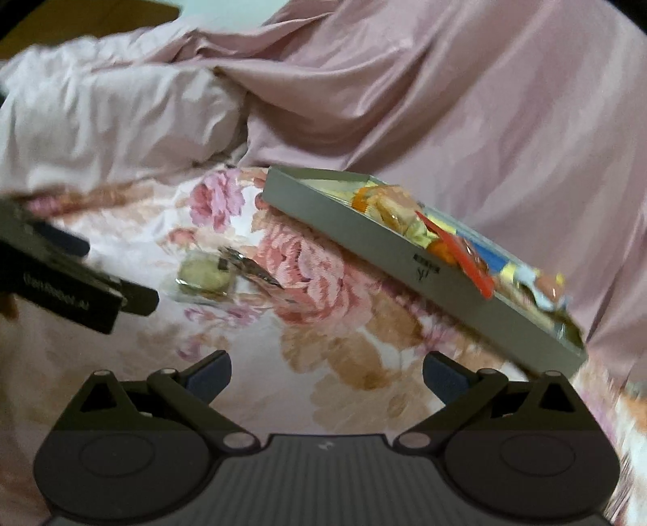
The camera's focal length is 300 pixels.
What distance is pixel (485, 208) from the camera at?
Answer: ~48.1 cm
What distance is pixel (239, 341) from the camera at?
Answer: ~22.8 cm
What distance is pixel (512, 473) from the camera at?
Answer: ~3.9 cm
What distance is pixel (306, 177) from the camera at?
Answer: ~35.2 cm
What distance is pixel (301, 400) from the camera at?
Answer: ~20.1 cm
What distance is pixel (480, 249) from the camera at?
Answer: ~41.8 cm
